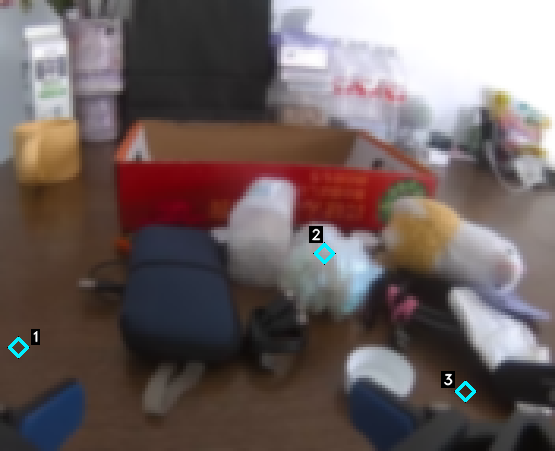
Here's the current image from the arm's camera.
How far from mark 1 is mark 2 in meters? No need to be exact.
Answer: 0.20 meters
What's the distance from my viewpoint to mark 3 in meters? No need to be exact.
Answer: 0.23 meters
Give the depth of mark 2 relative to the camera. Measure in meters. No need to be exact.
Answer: 0.25 meters
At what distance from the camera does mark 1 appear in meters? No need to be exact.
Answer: 0.22 meters
